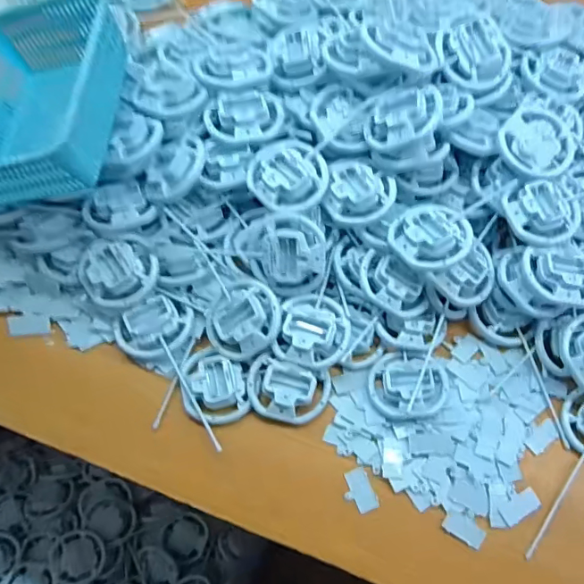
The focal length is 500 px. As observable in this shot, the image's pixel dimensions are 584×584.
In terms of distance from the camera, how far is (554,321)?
64.0 cm

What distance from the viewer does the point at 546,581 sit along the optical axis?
51.7 cm

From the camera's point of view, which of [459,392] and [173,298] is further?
[173,298]

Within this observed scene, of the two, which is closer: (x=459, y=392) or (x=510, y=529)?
(x=510, y=529)

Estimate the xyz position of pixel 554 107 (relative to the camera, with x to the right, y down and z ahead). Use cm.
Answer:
(37.4, -25.7, 70.6)

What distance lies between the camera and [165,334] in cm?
69.9

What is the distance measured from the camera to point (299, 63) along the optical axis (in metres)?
0.768

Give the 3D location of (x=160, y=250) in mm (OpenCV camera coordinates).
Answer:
(-174, -50, 734)

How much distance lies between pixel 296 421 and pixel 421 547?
22.0 centimetres

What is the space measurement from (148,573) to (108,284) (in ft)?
2.294

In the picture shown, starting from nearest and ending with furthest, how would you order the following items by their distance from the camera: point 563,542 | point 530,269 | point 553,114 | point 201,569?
point 563,542
point 530,269
point 553,114
point 201,569

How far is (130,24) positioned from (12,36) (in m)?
0.267

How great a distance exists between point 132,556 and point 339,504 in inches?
26.93

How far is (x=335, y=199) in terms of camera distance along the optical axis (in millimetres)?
686

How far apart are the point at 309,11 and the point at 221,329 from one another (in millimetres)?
559

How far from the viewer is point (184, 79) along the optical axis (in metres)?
0.764

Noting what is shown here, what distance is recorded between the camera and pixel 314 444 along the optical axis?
24.66 inches

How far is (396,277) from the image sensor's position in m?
0.659

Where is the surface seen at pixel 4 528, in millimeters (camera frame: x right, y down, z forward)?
(-619, 523, 1135)

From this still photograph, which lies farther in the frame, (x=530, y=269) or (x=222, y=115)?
(x=222, y=115)

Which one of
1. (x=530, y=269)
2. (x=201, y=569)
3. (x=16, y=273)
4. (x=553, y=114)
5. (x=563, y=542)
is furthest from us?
(x=201, y=569)

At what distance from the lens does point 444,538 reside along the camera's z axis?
0.551m

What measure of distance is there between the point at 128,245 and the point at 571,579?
0.707 metres
